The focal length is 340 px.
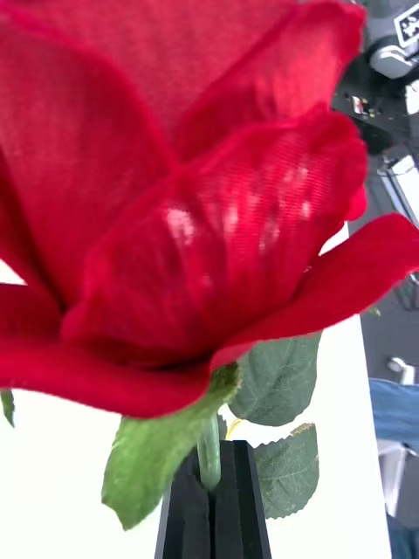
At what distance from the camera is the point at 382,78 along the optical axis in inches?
62.00

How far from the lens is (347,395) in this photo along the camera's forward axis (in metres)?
0.223

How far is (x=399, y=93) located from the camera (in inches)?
65.62

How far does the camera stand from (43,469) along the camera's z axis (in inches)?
8.51

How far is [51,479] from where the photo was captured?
0.217 metres

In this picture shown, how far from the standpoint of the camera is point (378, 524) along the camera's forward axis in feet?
0.706

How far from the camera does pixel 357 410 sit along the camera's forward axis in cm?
22.0

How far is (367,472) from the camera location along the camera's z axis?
217 millimetres

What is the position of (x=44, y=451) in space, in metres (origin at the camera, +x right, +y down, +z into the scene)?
(-0.103, 0.109, 0.217)

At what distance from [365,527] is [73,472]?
0.192 meters

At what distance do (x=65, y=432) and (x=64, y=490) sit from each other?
36mm

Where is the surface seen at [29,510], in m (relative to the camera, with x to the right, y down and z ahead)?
(-0.109, 0.143, 0.211)

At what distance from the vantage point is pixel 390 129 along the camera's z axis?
159.8 cm

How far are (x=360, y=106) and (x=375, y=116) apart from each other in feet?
0.373

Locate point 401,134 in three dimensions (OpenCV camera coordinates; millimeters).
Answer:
(954, -710, 1645)
